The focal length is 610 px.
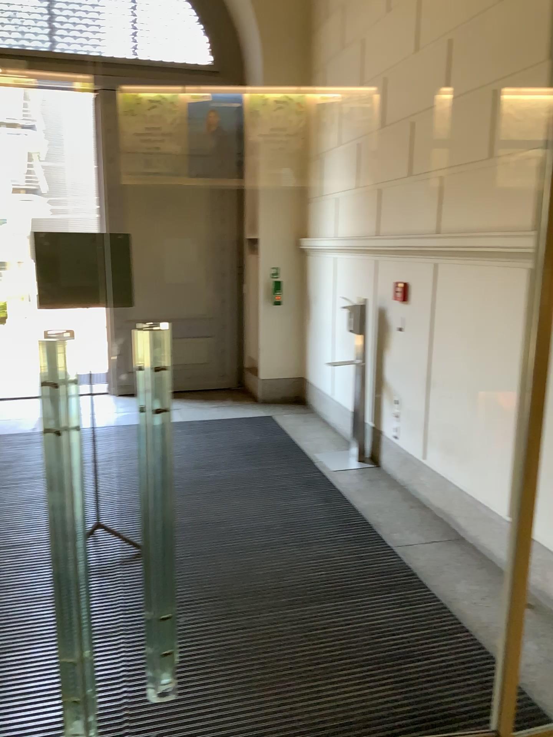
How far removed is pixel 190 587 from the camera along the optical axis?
317 centimetres

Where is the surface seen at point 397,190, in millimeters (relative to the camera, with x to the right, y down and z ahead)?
(847, -1183, 4250)

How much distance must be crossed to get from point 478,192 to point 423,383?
1.29 m

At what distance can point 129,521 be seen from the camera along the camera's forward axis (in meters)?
3.87

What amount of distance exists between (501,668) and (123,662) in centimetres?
155

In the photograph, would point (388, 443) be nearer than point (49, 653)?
No

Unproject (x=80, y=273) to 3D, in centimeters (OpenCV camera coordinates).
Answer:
(-104, -46, 327)

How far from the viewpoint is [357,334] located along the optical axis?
4.92m

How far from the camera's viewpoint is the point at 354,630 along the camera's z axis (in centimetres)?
284

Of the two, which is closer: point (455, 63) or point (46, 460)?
point (46, 460)

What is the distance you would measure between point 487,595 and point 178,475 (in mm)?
2406

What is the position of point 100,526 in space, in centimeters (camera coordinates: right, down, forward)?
(-108, 103, 378)

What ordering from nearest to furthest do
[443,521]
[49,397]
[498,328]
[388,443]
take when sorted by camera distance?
[49,397], [498,328], [443,521], [388,443]

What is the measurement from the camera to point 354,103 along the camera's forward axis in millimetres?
4914

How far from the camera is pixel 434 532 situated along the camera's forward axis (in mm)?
3779

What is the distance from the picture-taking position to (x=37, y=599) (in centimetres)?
306

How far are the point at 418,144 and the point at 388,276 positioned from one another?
94 cm

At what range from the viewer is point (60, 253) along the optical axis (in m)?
3.25

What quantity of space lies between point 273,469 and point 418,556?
5.23 feet

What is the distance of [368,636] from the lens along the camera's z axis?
2.80m

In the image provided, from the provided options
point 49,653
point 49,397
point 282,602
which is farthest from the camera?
point 282,602

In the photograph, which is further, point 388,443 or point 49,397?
point 388,443

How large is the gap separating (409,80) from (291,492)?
294cm
